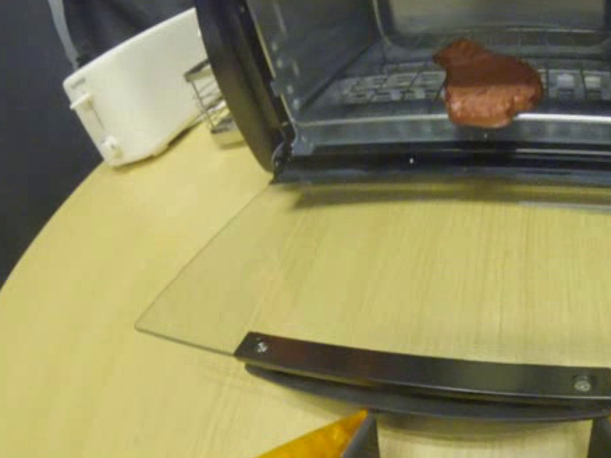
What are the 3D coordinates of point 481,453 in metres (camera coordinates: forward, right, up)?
(0.131, 0.058, -0.098)

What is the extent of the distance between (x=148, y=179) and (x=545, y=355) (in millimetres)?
446

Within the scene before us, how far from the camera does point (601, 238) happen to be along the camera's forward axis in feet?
0.64

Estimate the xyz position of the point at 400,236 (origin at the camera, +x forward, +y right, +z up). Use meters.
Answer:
(0.246, 0.055, -0.005)

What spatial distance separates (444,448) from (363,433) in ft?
0.13

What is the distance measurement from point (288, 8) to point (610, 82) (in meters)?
0.25

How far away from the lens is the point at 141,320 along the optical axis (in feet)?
0.88

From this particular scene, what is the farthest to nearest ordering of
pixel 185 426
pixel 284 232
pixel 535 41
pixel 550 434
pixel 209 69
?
pixel 209 69 > pixel 535 41 > pixel 284 232 > pixel 185 426 > pixel 550 434

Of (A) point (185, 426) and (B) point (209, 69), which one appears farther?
(B) point (209, 69)

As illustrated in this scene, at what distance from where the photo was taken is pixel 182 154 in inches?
19.26

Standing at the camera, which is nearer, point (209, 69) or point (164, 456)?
point (164, 456)

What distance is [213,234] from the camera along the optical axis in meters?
0.32

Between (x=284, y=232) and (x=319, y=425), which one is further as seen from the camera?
(x=284, y=232)

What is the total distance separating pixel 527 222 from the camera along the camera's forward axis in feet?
0.73

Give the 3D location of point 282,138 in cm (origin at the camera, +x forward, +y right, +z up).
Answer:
(30.4, -2.0, 7.3)

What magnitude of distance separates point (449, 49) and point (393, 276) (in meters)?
0.21

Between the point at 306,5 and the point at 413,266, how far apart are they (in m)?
0.24

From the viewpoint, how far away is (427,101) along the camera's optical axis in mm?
280

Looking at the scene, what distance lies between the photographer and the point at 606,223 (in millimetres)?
201

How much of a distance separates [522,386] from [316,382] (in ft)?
0.26

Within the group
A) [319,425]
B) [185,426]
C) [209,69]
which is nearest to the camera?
[319,425]

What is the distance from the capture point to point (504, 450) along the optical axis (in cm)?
12.8

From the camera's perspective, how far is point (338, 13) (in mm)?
335
